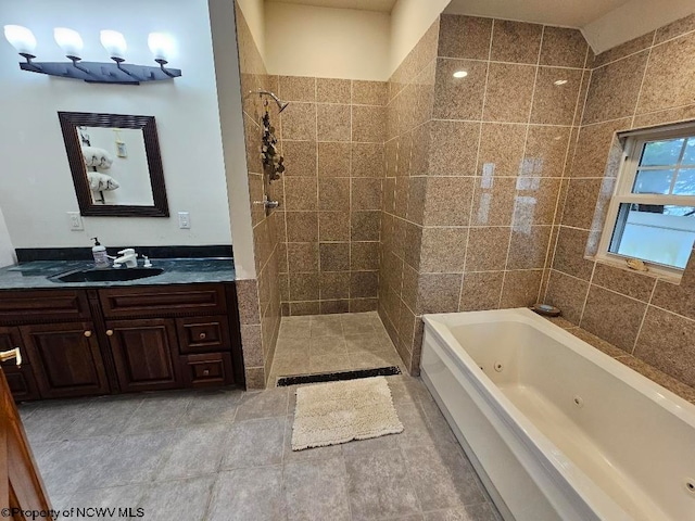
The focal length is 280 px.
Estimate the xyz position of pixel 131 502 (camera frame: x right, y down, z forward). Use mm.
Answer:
(-967, 1084, 1237)

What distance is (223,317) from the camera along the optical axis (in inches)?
68.2

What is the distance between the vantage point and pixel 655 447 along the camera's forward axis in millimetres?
1197

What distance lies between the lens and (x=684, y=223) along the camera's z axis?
136 centimetres

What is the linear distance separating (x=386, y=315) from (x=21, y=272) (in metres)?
2.66

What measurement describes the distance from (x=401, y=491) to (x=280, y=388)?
0.98m

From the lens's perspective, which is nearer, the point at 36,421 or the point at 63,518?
the point at 63,518

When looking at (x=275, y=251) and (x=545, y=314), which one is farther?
(x=275, y=251)

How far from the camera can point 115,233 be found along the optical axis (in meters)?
2.03

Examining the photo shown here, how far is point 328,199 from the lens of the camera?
2.61 metres

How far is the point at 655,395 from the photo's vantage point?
122 centimetres

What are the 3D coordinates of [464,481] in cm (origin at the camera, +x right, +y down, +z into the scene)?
(57, 107, 134)

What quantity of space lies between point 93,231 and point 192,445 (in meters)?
1.66

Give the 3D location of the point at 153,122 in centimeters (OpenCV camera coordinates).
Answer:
(-133, -95, 188)

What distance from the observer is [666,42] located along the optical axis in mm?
1323

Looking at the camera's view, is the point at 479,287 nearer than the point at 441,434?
No

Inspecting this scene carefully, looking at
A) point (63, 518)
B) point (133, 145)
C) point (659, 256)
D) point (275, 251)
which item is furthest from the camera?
point (275, 251)

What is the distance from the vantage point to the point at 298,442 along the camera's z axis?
1521 millimetres

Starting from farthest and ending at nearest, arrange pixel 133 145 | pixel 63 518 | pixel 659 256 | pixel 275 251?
pixel 275 251
pixel 133 145
pixel 659 256
pixel 63 518

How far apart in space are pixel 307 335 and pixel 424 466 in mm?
1419

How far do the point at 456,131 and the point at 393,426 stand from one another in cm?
177

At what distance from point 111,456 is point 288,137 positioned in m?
2.44

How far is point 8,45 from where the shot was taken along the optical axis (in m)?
1.68
